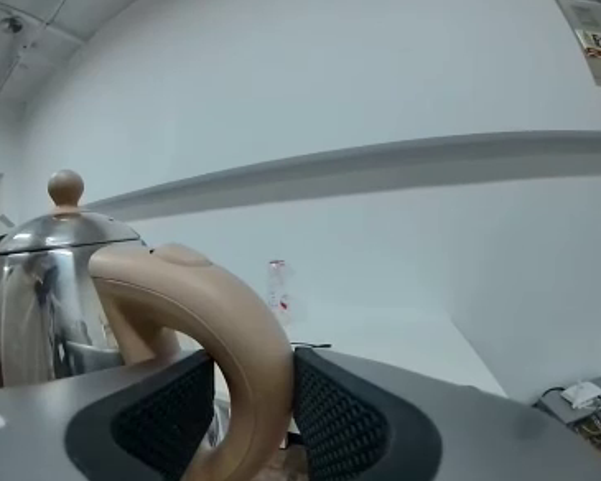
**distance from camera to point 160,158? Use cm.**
111.3

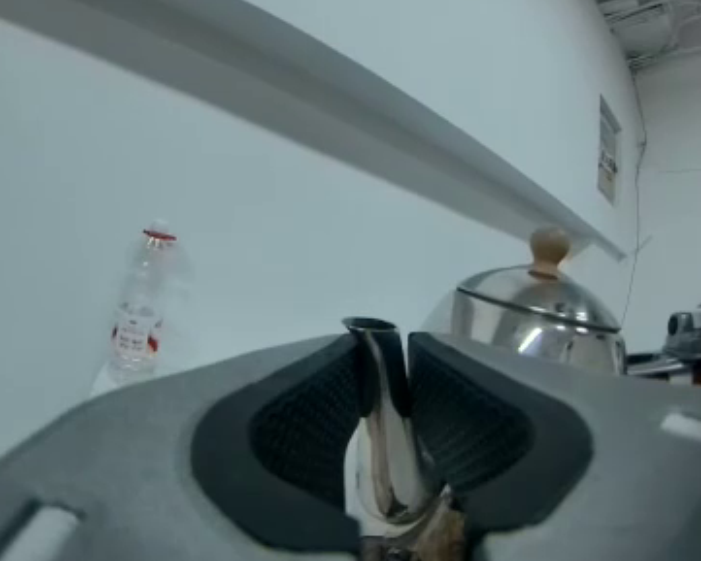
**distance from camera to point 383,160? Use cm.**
73.1

